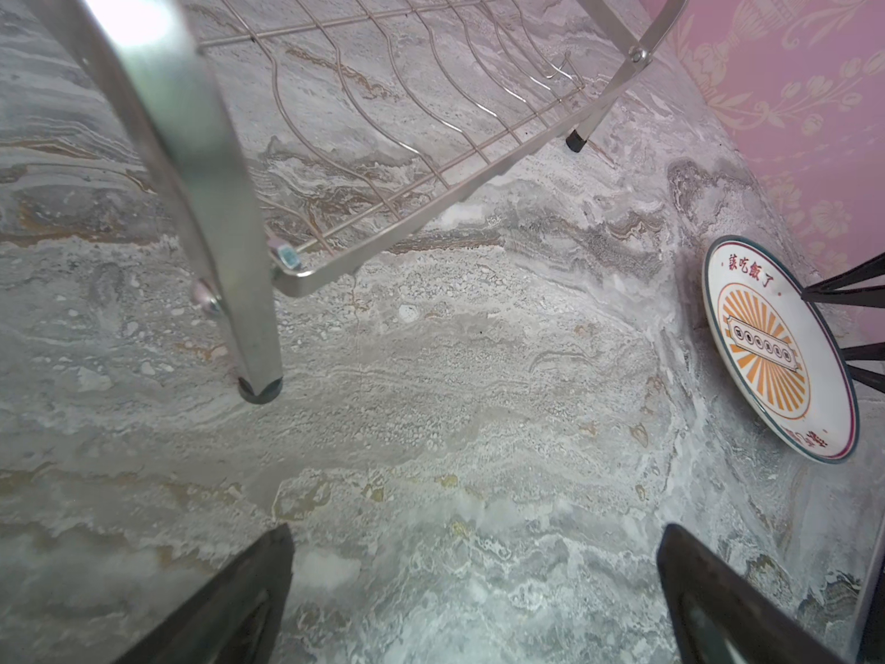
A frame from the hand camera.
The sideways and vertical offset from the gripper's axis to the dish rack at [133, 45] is 1.7 in left and 3.8 in up.
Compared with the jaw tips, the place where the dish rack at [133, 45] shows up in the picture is higher.
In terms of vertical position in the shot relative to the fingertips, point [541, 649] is further down.
